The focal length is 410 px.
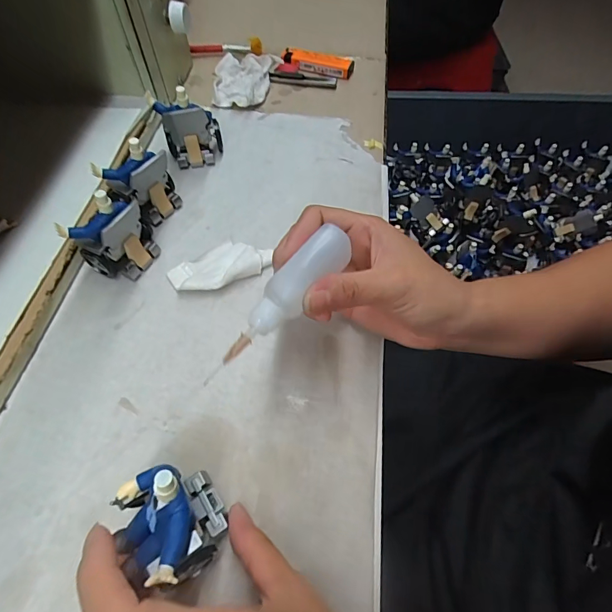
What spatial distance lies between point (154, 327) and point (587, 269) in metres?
0.303

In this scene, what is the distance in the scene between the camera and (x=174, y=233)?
0.327 meters

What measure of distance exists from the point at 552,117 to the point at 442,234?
0.309 metres

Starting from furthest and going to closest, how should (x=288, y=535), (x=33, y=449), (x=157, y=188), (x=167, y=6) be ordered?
1. (x=167, y=6)
2. (x=157, y=188)
3. (x=33, y=449)
4. (x=288, y=535)

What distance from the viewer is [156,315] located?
0.285 metres

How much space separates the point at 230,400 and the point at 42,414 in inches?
4.46

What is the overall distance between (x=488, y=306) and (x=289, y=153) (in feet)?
0.767

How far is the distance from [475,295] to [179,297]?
19.7 cm

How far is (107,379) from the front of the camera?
26.0 cm

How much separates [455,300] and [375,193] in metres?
0.152

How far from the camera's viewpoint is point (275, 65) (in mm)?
444

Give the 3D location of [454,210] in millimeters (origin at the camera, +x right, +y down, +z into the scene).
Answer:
(206, -133, 570)

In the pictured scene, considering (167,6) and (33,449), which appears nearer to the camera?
(33,449)

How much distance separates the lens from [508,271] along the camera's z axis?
582 millimetres

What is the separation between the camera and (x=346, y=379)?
0.262 metres

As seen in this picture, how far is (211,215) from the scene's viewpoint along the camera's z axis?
338 millimetres

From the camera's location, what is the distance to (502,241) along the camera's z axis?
1.839 ft

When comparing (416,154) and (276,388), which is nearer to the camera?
(276,388)

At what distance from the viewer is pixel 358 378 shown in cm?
26.2

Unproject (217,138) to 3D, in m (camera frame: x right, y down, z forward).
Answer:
(-0.079, -0.151, 0.369)

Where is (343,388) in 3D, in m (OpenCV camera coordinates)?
(0.024, 0.052, 0.257)

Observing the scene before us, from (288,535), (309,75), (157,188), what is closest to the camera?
(288,535)

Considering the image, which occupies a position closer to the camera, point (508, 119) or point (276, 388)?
point (276, 388)
